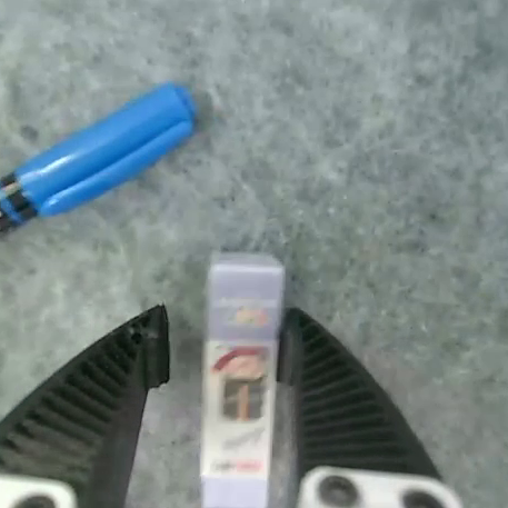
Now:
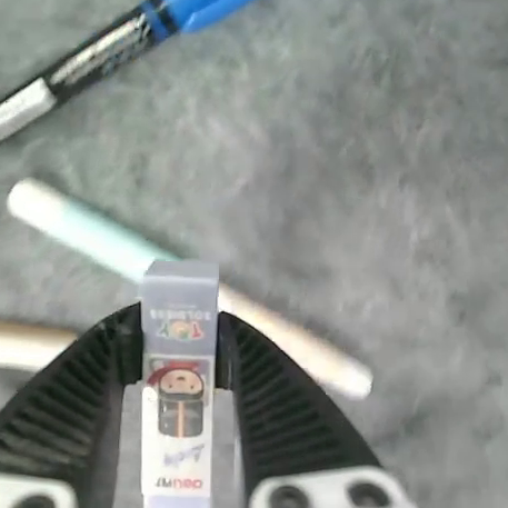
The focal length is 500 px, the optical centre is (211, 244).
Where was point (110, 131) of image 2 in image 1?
out of view
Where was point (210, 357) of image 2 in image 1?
moved
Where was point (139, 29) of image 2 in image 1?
out of view
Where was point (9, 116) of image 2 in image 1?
out of view
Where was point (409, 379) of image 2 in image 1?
out of view
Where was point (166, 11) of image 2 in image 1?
[19, 195]
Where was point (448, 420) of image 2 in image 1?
out of view
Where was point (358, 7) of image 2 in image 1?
[248, 188]
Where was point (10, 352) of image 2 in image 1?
out of view
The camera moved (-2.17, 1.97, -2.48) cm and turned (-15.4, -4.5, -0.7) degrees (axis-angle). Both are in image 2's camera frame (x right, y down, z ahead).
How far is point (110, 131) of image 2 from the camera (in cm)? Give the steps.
Same point in image 1: out of view, so can't triangulate
Depth: about 15.5 cm
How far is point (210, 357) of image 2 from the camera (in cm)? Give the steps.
Same point in image 1: it moved, so can't triangulate
Depth: about 12.3 cm
